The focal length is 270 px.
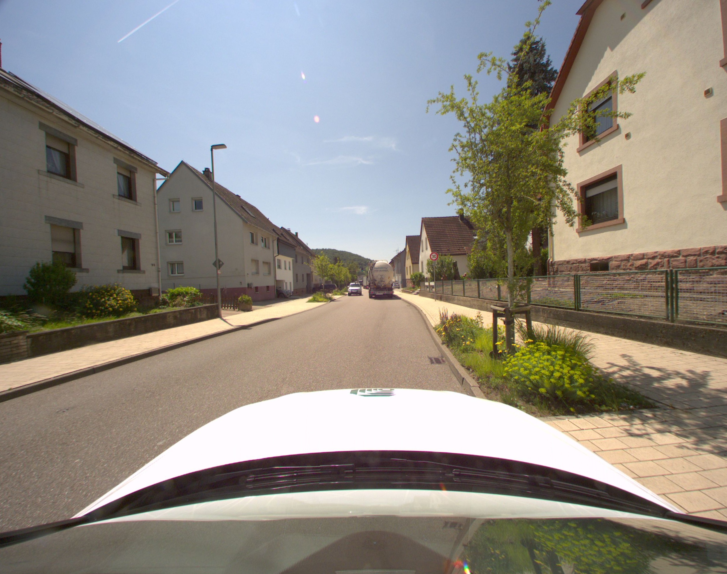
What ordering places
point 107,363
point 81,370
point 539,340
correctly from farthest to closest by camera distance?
point 107,363 > point 81,370 > point 539,340

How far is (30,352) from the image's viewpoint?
5847 millimetres

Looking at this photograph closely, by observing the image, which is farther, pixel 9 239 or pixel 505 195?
pixel 9 239

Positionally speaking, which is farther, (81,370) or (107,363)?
(107,363)

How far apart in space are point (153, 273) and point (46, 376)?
10.4m

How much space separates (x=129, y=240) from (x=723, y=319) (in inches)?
741

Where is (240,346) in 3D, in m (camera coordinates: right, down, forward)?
(-3.24, 1.53, 6.87)

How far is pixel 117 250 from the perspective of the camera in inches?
448

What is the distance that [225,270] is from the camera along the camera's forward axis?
76.7ft

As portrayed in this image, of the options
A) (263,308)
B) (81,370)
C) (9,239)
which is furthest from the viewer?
(263,308)

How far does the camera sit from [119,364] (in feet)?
17.8

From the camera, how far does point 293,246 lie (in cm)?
3671

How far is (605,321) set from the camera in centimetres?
584

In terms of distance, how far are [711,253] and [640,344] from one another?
3.50 metres

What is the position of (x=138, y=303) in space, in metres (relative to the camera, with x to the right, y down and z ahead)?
(-8.27, 0.66, 9.76)

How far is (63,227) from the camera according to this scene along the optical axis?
9515 millimetres

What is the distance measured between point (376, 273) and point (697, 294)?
21561 millimetres

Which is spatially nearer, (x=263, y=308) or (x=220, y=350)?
(x=220, y=350)

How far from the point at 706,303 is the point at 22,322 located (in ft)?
45.9

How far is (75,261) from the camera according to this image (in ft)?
32.8

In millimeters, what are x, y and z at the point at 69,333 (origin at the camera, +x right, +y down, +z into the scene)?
(-7223, 1153, 6575)

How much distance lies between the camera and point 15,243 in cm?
809

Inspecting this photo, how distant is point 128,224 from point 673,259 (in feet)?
62.4
